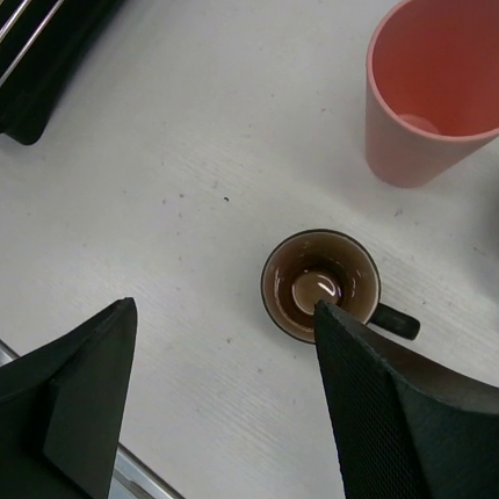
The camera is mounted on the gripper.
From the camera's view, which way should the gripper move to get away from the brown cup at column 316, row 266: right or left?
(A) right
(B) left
(B) left
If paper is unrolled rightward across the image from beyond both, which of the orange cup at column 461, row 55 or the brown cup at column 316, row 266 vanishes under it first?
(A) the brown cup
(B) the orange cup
(A) the brown cup
